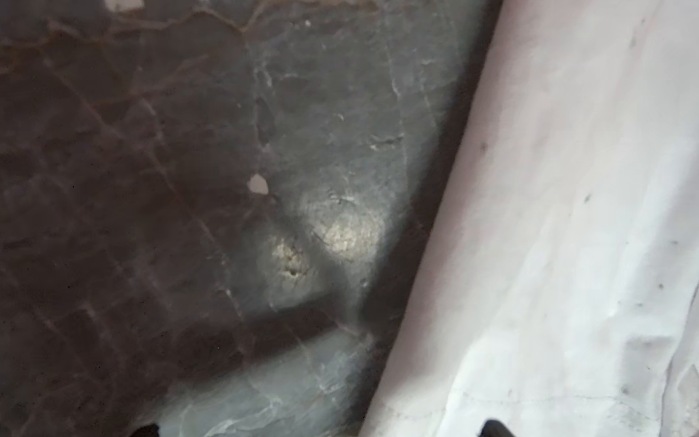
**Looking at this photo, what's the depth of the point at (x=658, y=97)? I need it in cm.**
13.6 centimeters

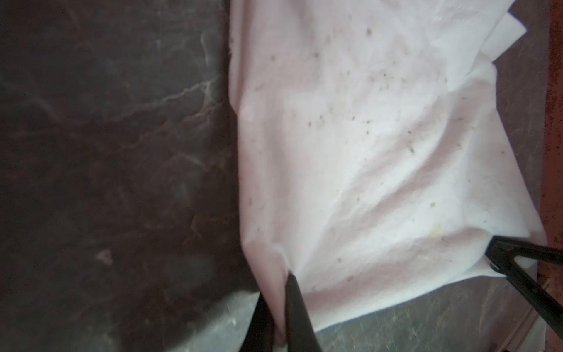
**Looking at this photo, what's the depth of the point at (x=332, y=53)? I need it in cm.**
9.3 centimeters

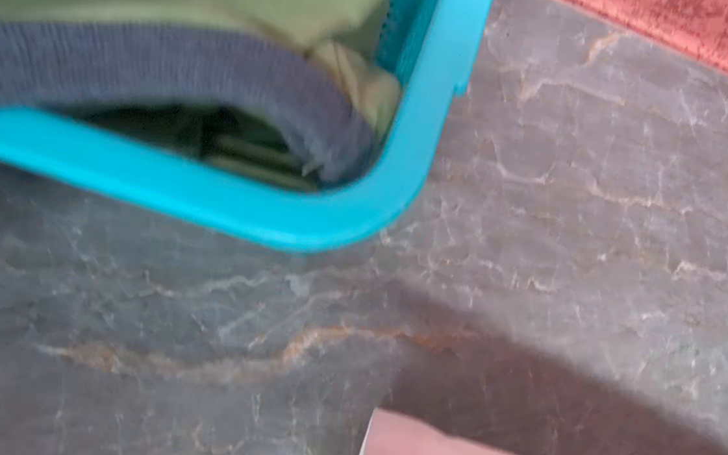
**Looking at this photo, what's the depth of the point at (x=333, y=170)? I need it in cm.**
12.5 centimeters

